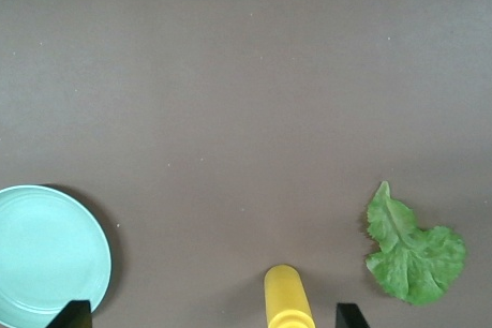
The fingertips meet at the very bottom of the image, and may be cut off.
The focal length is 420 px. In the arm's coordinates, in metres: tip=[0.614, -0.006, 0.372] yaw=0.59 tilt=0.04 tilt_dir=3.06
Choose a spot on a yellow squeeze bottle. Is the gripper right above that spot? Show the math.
Yellow squeeze bottle: at (288, 314)
Going straight down, the gripper lands at: (242, 181)
Gap right in the image: about 0.048 m
Gap up in the image: about -0.117 m
Image right, in the arm's axes = (cos(yaw), sin(yaw)) = (cos(0.59), sin(0.59)) = (0.831, 0.556)
Image up, in the arm's axes = (-sin(yaw), cos(yaw)) = (-0.556, 0.831)
Move = gap right * image right + gap up * image up = 0.048 * (0.831, 0.556) + (-0.117) * (-0.556, 0.831) = (0.105, -0.071) m
Goal = tip + move = (0.614, -0.006) + (0.105, -0.071) = (0.719, -0.077) m
Distance to move = sqrt(0.105^2 + (-0.071)^2) = 0.127 m
Lined up (within 0.02 m)? 0.127 >= 0.02, so no
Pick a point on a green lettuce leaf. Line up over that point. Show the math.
Green lettuce leaf: at (417, 262)
Going straight down, the gripper lands at: (242, 181)
Gap right in the image: about 0.224 m
Gap up in the image: about -0.107 m
Image right, in the arm's axes = (cos(yaw), sin(yaw)) = (cos(0.59), sin(0.59)) = (0.831, 0.556)
Image up, in the arm's axes = (-sin(yaw), cos(yaw)) = (-0.556, 0.831)
Move = gap right * image right + gap up * image up = 0.224 * (0.831, 0.556) + (-0.107) * (-0.556, 0.831) = (0.246, 0.036) m
Goal = tip + move = (0.614, -0.006) + (0.246, 0.036) = (0.860, 0.030) m
Distance to move = sqrt(0.246^2 + 0.036^2) = 0.249 m
Lined up before moving (within 0.02 m)? 0.249 >= 0.02, so no
